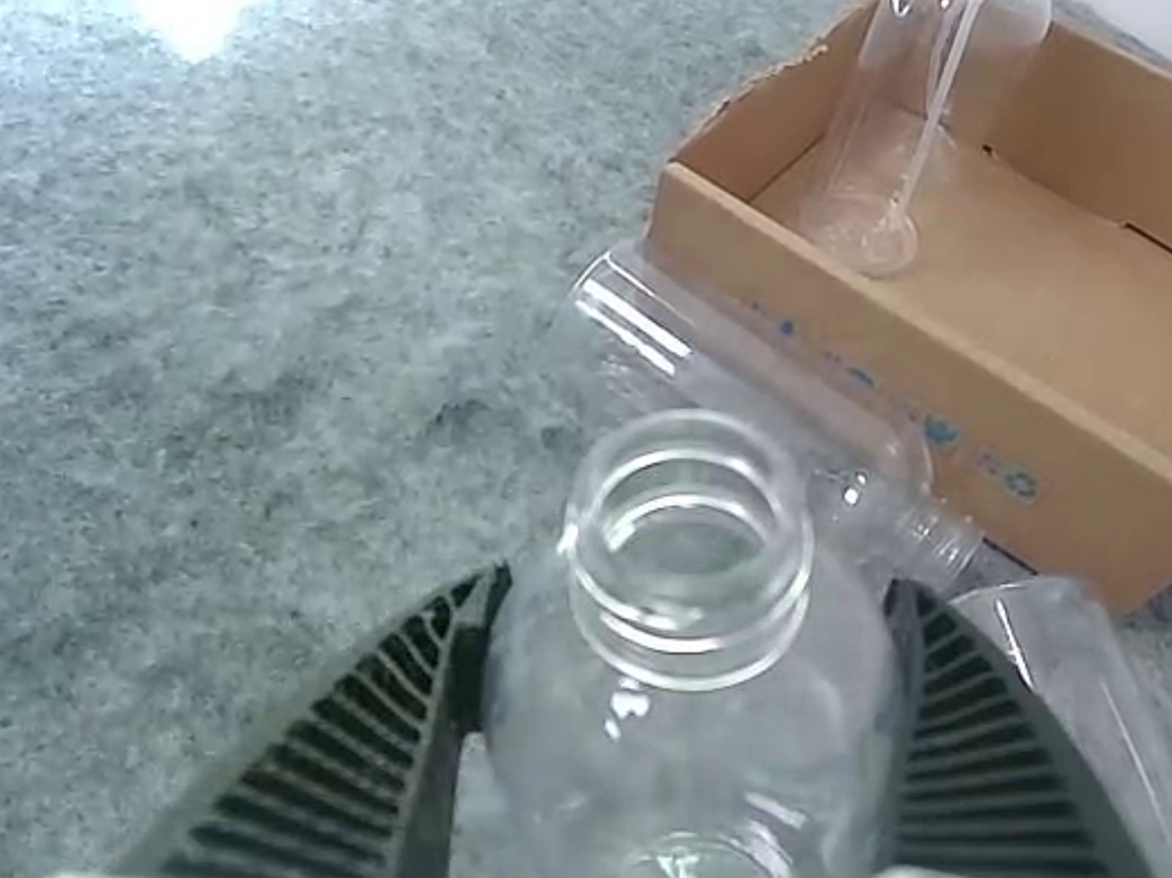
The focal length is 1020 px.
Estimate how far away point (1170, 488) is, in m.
0.223
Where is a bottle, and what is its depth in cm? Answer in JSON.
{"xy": [960, 19], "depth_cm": 26.1}
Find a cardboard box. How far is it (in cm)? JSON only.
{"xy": [1096, 339], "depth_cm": 32.7}
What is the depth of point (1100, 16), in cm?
46.1
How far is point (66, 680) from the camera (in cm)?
21.7
